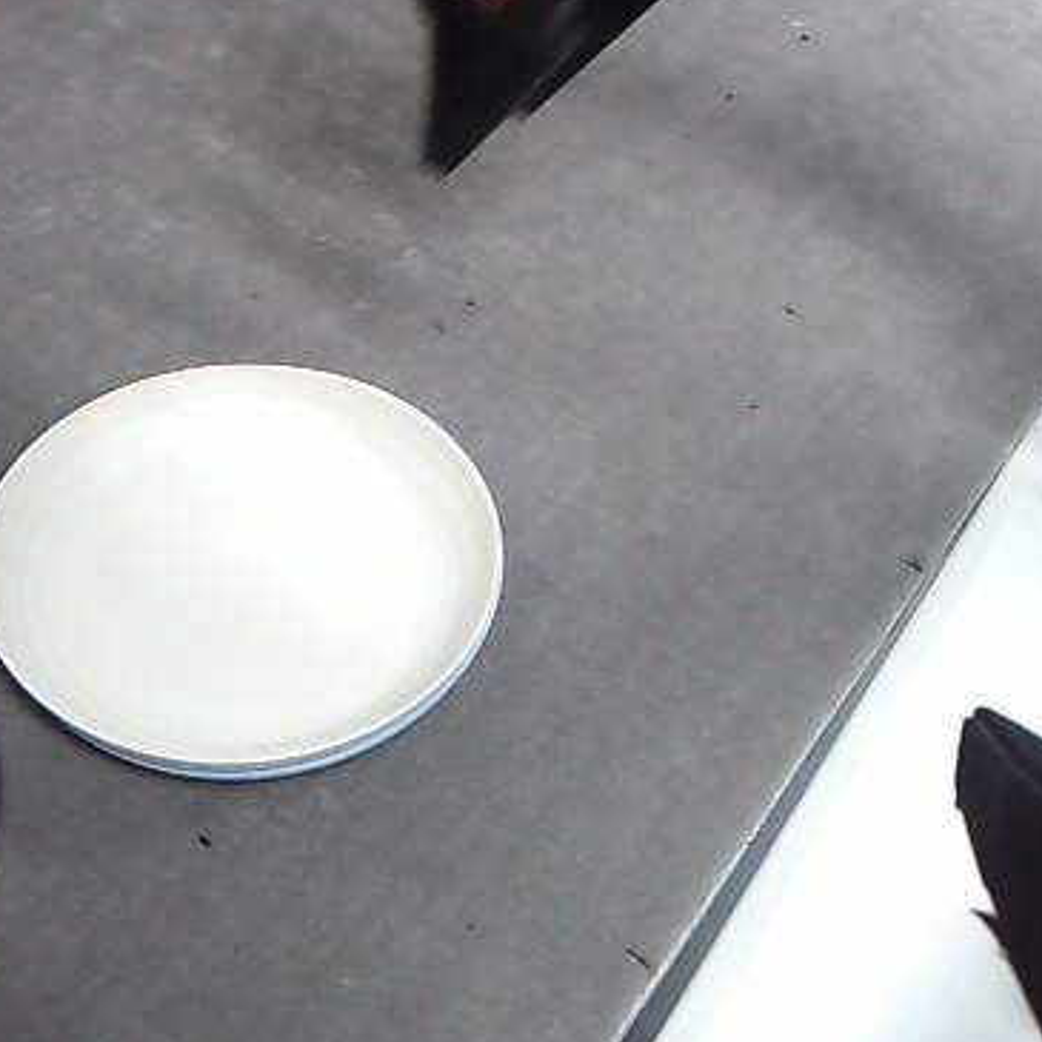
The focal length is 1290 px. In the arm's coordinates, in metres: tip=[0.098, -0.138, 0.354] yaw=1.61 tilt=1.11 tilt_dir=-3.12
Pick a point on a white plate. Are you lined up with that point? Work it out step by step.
White plate: at (238, 566)
Where the gripper would land, going straight down: below the picture
Gap right in the picture ≈ -0.093 m
Gap up in the picture ≈ 0.268 m
Picture right, in the arm's axes = (cos(yaw), sin(yaw)) = (cos(1.61), sin(1.61)) = (-0.039, 0.999)
Picture up, in the arm's axes = (-sin(yaw), cos(yaw)) = (-0.999, -0.039)
Move = gap right × picture right + gap up × picture up = -0.093 × (-0.039, 0.999) + 0.268 × (-0.999, -0.039) = (-0.264, -0.103) m
Goal = tip + move = (0.098, -0.138) + (-0.264, -0.103) = (-0.166, -0.241) m
Length of the move = √((-0.264)² + (-0.103)²) = 0.283 m
Lined up (within 0.02 m)? 0.283 ≥ 0.02, so no
